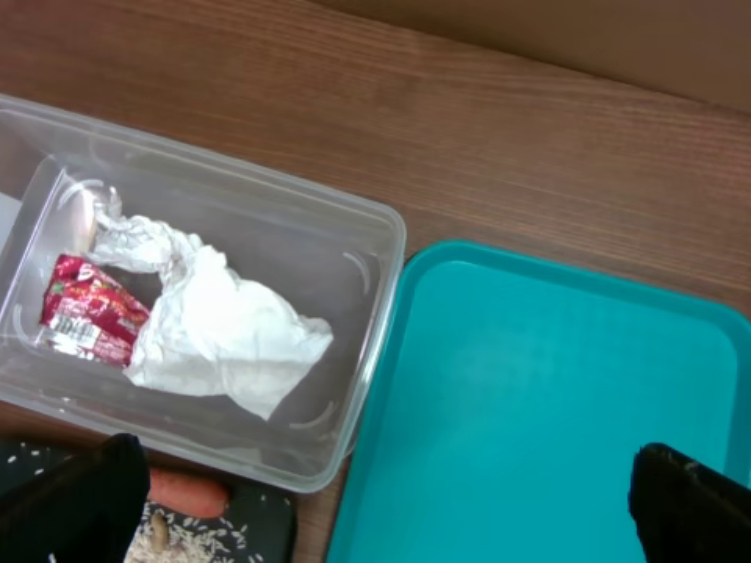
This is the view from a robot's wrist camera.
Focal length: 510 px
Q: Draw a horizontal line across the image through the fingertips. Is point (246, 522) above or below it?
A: below
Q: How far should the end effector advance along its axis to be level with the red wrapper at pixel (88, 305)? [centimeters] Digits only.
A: 26.3
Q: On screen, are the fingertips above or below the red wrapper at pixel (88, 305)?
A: below
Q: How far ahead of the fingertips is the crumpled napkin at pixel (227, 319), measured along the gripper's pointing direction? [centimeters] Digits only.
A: 25.2
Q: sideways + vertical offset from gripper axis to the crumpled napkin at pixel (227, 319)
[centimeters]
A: 12.0 left; 11.7 down
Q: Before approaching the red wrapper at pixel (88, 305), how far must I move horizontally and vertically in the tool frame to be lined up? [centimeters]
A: 22.8 left; 11.1 down
